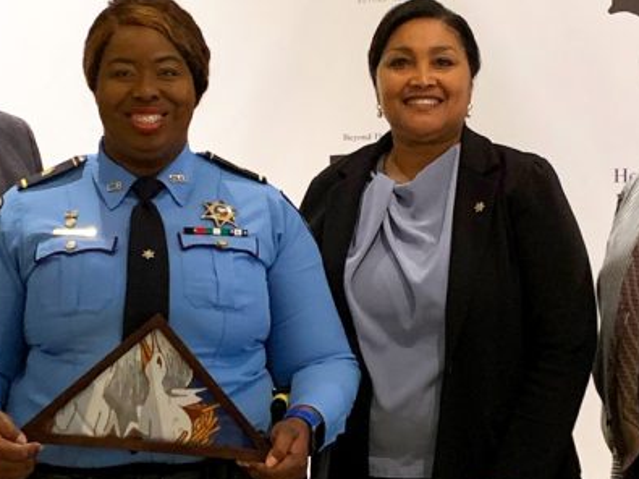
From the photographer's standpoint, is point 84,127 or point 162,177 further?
point 84,127

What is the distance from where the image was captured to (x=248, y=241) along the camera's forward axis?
7.25ft

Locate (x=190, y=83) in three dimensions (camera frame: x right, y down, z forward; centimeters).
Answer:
(-22, -26, 221)

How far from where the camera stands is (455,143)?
8.41 ft

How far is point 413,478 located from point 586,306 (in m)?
0.46

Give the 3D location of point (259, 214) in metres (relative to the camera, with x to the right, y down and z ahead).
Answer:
(-0.10, -0.04, 2.26)

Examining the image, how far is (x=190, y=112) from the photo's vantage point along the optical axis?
2246mm

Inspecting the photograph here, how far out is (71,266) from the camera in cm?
212

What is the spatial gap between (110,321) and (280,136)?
1.97m

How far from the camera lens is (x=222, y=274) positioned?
216 centimetres

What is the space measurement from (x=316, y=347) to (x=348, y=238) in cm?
35

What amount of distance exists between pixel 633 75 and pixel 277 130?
109 centimetres

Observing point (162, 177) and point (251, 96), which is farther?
point (251, 96)

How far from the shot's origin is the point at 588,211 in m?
4.01

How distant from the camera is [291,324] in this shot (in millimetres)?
2246

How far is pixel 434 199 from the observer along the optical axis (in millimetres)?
2533

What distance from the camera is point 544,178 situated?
2522 millimetres

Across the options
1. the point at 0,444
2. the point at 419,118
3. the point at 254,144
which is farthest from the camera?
the point at 254,144

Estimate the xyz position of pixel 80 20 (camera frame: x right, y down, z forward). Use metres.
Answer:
(-0.73, -0.67, 4.01)

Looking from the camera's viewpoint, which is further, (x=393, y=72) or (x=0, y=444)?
(x=393, y=72)

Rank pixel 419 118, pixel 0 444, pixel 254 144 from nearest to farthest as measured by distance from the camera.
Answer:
pixel 0 444, pixel 419 118, pixel 254 144

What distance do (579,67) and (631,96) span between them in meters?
0.18

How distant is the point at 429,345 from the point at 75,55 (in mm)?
1993
